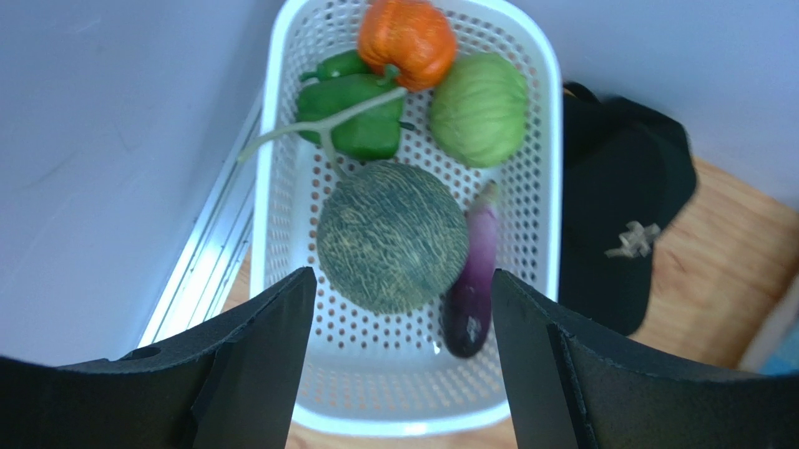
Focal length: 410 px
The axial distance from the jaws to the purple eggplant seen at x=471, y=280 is 12.2 cm.
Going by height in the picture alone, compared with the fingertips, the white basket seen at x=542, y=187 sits higher.
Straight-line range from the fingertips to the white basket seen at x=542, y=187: 24.7 cm.
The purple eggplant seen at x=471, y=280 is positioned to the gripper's right.
